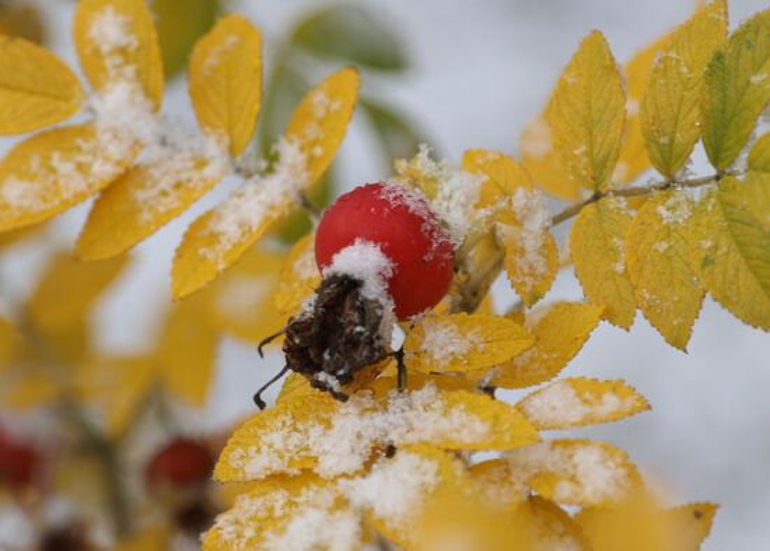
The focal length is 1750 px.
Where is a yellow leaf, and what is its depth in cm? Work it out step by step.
Location: (588, 113)
Edge pixels: (588, 188), (594, 31)
Size in pixels = sqrt((594 - 588)**2 + (188 - 31)**2) = 157 px
True size ~ 2.4 cm
Distance = focal length * true size / size in pixels = 1750 * 2.4 / 157 = 26.8 cm
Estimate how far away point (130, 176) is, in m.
0.31
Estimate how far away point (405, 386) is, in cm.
25.8
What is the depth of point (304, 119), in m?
0.31
